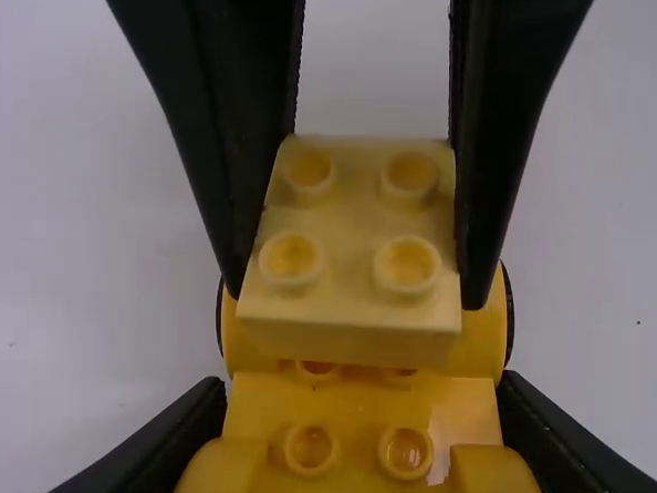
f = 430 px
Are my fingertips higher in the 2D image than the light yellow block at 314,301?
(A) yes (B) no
B

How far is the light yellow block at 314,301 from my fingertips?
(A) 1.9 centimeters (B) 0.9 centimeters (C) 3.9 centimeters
C

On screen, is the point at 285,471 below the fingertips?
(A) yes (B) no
A

